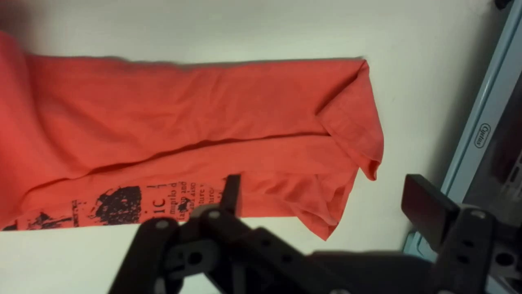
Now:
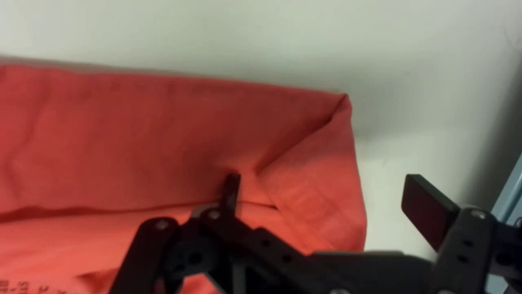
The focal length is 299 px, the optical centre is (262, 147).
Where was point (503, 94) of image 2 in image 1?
[471, 44]
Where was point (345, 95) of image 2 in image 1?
[364, 61]
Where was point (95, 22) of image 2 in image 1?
[230, 37]
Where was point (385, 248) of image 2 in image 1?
[397, 159]
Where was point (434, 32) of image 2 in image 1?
[418, 11]
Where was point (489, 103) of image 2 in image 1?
[461, 51]
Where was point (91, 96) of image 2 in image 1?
[229, 78]
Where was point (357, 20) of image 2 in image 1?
[369, 12]
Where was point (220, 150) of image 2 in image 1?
[294, 100]
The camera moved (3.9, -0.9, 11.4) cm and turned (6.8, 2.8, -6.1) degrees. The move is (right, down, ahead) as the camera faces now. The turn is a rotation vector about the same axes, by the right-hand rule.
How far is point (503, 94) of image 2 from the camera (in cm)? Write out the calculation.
Same point in image 1: (471, 44)
Lens distortion: small
Without the rotation = (471, 44) rotated by (-6.8, -2.8, 6.1) degrees = (452, 105)
Disparity in x = 452 − 503 = -51 px
Pixels from centre = 452 − 262 = 190 px
Depth = (focal length × move right − pixels from centre × move ahead) ÷ disparity = (299 × 3.9 − 190 × 11.4) ÷ (-51) = (1166.1 − 2166) ÷ (-51) = -999.9 ÷ (-51) = 19.6 cm
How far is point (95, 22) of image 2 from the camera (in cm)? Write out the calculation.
Same point in image 1: (230, 37)
Lens distortion: small
Without the rotation = (230, 37) rotated by (-6.8, -2.8, 6.1) degrees = (226, 72)
Disparity in x = 226 − 95 = 131 px
Pixels from centre = 226 − 262 = -36 px
Depth = (focal length × move right − pixels from centre × move ahead) ÷ disparity = (299 × 3.9 − (-36) × 11.4) ÷ 131 = (1166.1 − (-410.4)) ÷ 131 = 1576.5 ÷ 131 = 12.0 cm
